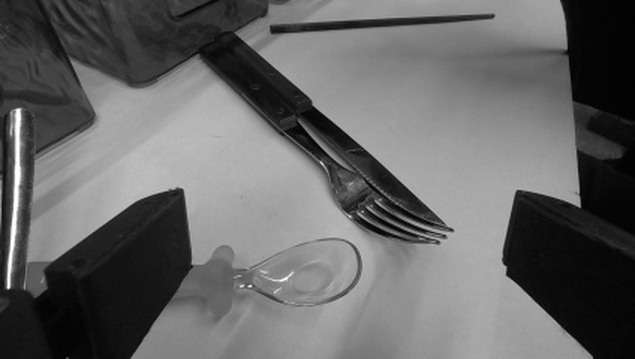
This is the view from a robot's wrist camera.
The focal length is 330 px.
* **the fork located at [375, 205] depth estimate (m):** 0.16
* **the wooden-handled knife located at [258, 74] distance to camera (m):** 0.21
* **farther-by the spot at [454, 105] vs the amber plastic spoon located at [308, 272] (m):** 0.10
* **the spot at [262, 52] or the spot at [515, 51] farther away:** spot at [515, 51]
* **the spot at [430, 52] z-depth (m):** 0.28
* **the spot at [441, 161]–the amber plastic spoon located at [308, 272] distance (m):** 0.11
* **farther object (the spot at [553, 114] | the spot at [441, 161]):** spot at [553, 114]
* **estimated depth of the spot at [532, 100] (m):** 0.25
